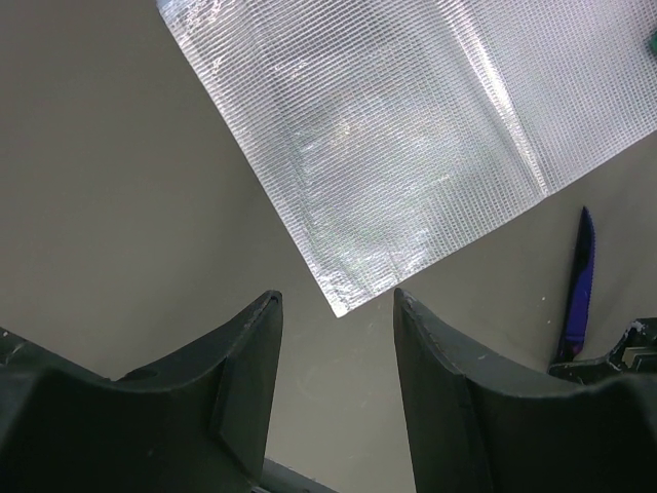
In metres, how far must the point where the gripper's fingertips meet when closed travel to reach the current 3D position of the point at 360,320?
0.159

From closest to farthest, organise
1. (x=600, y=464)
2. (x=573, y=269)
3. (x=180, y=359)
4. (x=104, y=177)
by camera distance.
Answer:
(x=600, y=464), (x=180, y=359), (x=104, y=177), (x=573, y=269)

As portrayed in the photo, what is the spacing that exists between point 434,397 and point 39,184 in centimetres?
28.5

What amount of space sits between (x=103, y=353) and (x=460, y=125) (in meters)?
0.301

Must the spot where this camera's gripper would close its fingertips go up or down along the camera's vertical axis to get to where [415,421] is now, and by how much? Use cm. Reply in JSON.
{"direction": "down", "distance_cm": 2.8}

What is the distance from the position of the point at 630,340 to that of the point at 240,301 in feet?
0.816

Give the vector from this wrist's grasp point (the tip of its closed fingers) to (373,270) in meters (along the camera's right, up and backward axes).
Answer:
(0.028, 0.002, -0.146)

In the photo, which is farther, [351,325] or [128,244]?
[351,325]

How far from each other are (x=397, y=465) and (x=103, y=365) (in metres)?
0.244

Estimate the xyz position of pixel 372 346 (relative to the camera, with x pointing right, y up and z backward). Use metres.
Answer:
(0.029, -0.076, -0.308)

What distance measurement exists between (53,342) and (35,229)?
0.080 m

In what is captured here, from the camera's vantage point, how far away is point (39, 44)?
0.802 ft

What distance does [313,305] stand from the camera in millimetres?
296

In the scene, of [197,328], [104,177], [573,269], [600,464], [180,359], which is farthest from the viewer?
[573,269]

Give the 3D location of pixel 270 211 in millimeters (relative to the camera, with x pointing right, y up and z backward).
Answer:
(-44, 25, -279)

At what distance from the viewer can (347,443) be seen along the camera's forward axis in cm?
32.1

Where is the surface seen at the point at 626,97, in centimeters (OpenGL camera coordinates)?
(21.6, 11.1, -29.2)

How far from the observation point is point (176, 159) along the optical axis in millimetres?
266

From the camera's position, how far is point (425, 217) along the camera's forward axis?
0.961ft

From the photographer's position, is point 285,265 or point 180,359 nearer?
point 180,359

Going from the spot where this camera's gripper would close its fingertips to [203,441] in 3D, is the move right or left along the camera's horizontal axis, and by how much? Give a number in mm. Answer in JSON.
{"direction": "left", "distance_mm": 23}

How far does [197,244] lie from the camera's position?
0.278m

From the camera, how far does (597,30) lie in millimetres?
281

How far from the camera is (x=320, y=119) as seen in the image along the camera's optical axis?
271 millimetres

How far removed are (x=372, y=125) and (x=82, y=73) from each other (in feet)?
0.618

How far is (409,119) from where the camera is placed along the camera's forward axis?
277 millimetres

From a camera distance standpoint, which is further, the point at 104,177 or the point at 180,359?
the point at 104,177
